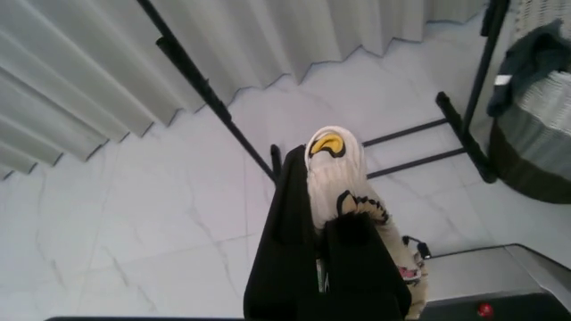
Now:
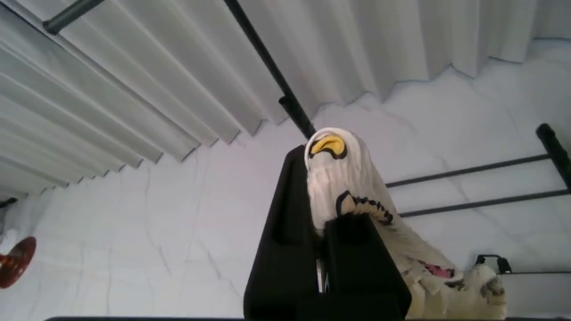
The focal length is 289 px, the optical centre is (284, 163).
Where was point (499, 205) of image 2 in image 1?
[409, 169]
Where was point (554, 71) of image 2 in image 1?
[445, 49]
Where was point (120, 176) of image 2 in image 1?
[7, 185]
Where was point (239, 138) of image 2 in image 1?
[152, 130]
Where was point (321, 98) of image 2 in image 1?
[239, 83]
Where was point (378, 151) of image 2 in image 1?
[297, 130]
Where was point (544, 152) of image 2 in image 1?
[442, 116]
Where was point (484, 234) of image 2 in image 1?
[398, 198]
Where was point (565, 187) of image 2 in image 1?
[461, 146]
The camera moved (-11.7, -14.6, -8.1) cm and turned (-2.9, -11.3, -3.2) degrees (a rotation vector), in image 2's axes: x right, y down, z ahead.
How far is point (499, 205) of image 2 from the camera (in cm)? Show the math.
Match in image 1: (409, 169)
Lens distortion: small
With the camera's turn undone = (409, 169) rotated by (2.9, 11.3, 3.2) degrees = (484, 164)
Parallax in y = 164 - 205 = -41 px
Pixels from centre = 164 - 163 = 1 px
Depth = (focal length * move down - pixels from centre * move ahead) / parallax = (289 * (-14.6) - 1 * (-8.1)) / (-41) = (-4219.4 - (-8.1)) / (-41) = -4211.3 / (-41) = 102.7 cm
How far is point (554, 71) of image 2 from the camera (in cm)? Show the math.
Match in image 1: (445, 49)
Lens distortion: small
With the camera's turn undone = (445, 49) rotated by (2.9, 11.3, 3.2) degrees = (544, 25)
Parallax in y = 25 - 71 = -46 px
Pixels from centre = 25 - 163 = -138 px
Depth = (focal length * move down - pixels from centre * move ahead) / parallax = (289 * (-14.6) - (-138) * (-8.1)) / (-46) = (-4219.4 - 1117.8) / (-46) = -5337.2 / (-46) = 116.0 cm
